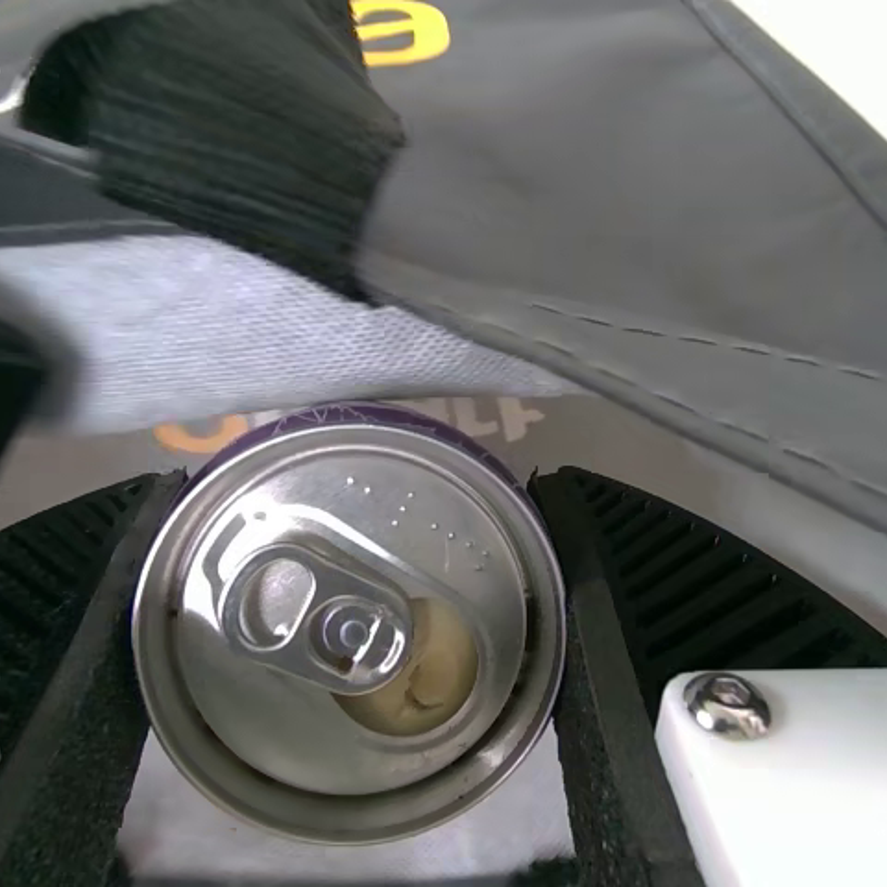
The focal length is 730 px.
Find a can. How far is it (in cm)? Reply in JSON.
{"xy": [346, 623], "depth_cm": 9.0}
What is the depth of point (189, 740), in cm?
9.3
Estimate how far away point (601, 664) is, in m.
0.08
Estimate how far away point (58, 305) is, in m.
0.11
